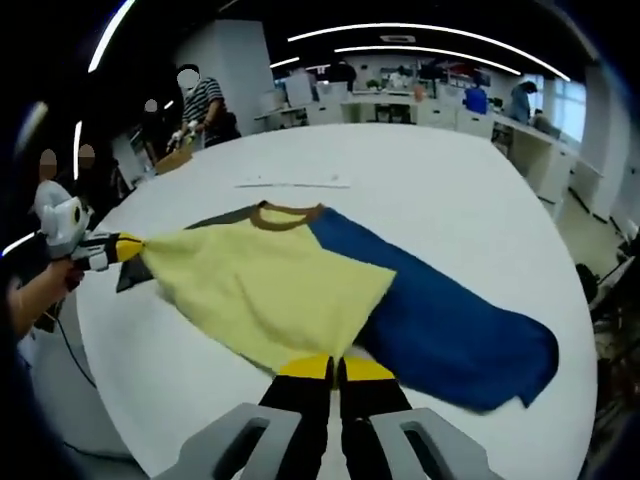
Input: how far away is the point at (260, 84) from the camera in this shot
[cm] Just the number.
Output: 214.4
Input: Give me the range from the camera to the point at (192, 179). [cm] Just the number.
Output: 62.7
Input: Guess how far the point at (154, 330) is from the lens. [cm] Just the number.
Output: 21.4
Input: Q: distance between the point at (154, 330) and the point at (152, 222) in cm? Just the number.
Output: 42.2
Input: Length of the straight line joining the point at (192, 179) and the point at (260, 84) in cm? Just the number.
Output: 267.6
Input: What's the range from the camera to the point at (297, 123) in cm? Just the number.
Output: 265.6
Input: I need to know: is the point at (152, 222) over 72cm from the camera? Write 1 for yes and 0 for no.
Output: 0
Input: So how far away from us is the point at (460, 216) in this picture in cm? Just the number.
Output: 27.9
